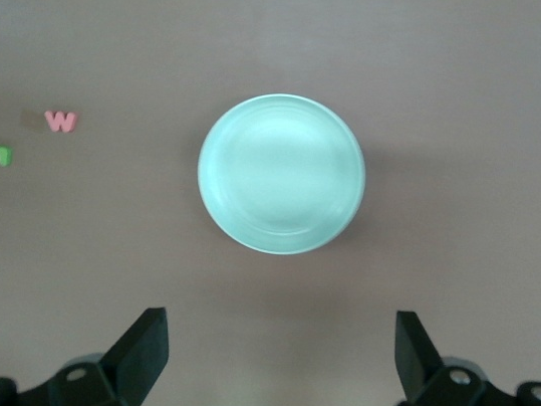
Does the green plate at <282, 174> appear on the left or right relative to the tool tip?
left
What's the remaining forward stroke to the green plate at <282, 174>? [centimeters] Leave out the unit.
32.8
